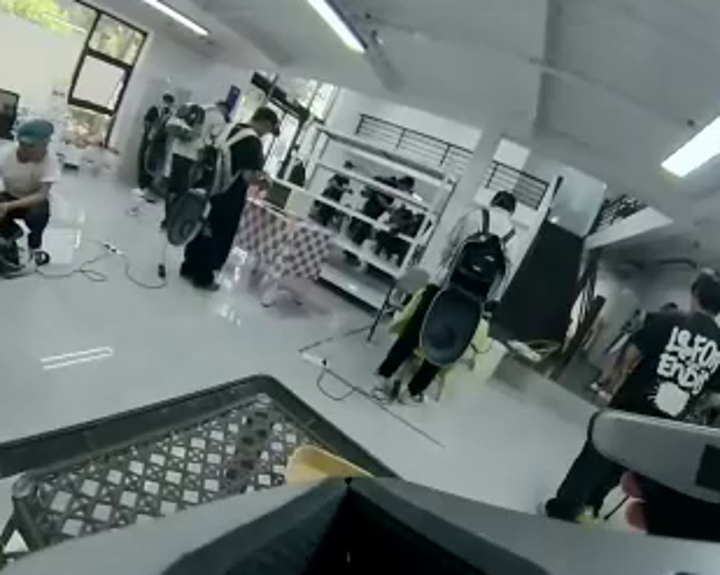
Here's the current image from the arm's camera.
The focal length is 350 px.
Seen from the camera, the point at (287, 324) lies at a depth of 2.8 m.
The depth of the point at (574, 415) is 3.7 m.
Between the point at (446, 431) and the point at (36, 480), the lens is nearest to the point at (36, 480).
Depth comparison of the point at (520, 485) and the point at (262, 417): the farther is the point at (520, 485).
